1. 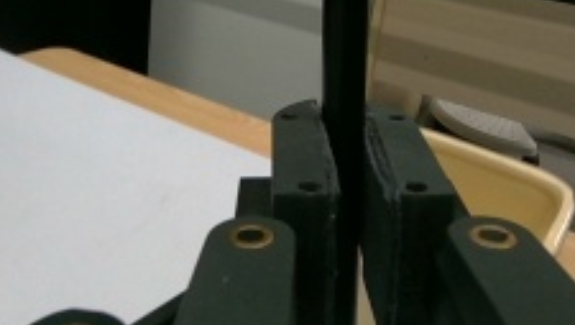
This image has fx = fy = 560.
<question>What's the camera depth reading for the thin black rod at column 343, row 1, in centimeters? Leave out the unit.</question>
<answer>8.5</answer>
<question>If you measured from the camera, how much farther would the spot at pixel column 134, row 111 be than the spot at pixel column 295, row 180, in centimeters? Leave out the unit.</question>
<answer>41.1</answer>
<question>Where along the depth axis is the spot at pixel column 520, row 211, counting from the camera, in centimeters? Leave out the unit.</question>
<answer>23.4</answer>
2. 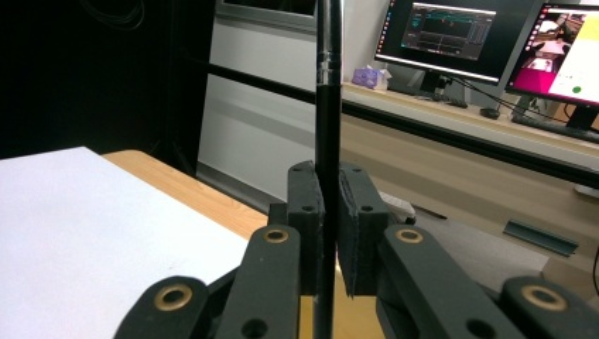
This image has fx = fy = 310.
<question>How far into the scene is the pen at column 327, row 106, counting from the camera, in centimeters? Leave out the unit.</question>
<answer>9.1</answer>
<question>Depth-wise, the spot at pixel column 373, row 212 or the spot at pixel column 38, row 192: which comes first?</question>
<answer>spot at pixel column 373, row 212</answer>
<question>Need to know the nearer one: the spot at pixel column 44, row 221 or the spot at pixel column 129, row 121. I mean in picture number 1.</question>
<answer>spot at pixel column 44, row 221</answer>
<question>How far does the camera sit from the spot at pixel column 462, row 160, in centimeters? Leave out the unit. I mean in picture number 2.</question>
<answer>117.7</answer>
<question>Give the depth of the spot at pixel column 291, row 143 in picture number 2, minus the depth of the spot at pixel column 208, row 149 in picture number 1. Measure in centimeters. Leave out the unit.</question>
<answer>108.8</answer>
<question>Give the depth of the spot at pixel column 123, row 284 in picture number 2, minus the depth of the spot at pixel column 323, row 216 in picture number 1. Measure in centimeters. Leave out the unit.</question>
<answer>21.6</answer>
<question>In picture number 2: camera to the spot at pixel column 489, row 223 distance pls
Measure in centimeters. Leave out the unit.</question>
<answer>119.4</answer>
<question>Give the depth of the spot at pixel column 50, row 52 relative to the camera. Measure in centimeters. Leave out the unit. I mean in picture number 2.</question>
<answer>107.1</answer>
